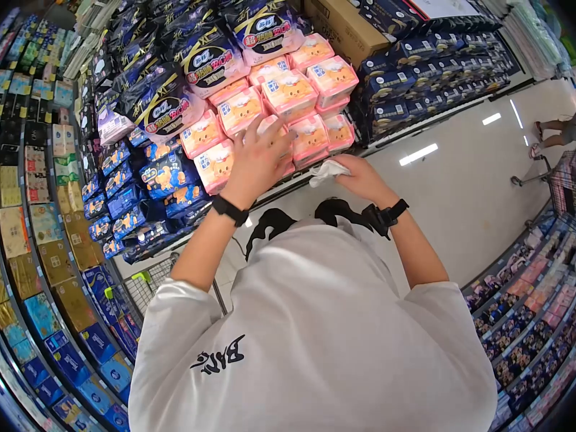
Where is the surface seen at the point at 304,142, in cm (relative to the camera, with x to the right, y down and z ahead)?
(4.3, -18.3, 53.2)

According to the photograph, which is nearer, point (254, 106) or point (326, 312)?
point (326, 312)

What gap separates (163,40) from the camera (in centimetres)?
32.0

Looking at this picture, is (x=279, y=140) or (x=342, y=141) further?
(x=342, y=141)

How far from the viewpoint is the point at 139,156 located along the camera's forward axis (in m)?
0.515

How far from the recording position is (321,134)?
53.2 centimetres

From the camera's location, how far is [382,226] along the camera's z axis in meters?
0.438

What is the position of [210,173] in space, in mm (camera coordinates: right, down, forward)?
(-175, -95, 474)

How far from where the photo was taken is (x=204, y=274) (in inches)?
14.39

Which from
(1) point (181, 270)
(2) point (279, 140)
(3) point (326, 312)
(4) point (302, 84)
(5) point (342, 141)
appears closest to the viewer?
(3) point (326, 312)

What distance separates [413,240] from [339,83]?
366mm

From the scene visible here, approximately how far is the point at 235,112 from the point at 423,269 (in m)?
0.508

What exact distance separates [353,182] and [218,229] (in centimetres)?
26.8

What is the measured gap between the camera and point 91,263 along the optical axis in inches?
58.37

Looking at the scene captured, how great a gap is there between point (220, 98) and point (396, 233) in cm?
48.4

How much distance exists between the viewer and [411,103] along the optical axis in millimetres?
576

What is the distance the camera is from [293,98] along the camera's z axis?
435 millimetres

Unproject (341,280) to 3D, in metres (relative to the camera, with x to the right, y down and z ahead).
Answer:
(0.073, 0.088, 0.291)

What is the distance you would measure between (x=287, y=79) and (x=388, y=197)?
0.336 meters

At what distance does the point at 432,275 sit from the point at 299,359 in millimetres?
318

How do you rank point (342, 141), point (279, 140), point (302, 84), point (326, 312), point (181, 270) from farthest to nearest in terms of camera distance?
1. point (342, 141)
2. point (302, 84)
3. point (279, 140)
4. point (181, 270)
5. point (326, 312)

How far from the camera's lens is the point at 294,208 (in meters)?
1.481

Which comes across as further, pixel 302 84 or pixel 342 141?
pixel 342 141
